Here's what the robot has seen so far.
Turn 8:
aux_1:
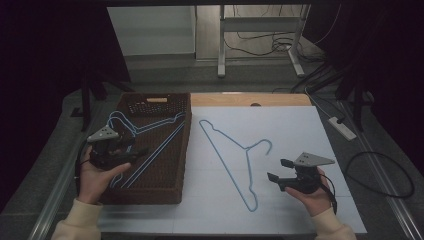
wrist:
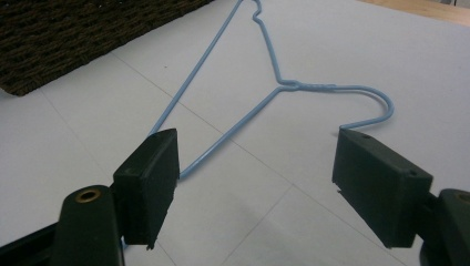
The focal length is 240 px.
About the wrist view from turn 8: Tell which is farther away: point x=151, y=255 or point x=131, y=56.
Point x=131, y=56.
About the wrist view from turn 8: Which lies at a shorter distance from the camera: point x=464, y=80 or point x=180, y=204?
Point x=180, y=204.
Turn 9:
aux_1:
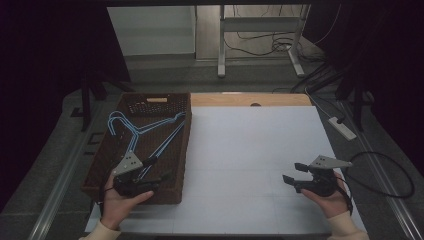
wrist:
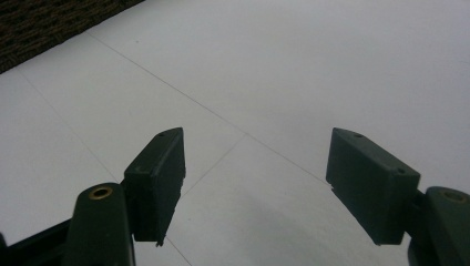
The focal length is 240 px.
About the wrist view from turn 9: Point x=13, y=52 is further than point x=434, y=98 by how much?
Around 8.9 cm.
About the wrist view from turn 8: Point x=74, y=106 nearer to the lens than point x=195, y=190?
No.
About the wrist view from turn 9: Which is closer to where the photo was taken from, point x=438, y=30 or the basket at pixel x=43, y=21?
Point x=438, y=30.
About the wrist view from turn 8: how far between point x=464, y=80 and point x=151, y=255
Around 30.8 cm.
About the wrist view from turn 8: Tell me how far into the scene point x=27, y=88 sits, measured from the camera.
Around 26.9 cm.
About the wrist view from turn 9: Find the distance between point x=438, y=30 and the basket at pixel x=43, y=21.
Around 44.0 cm.
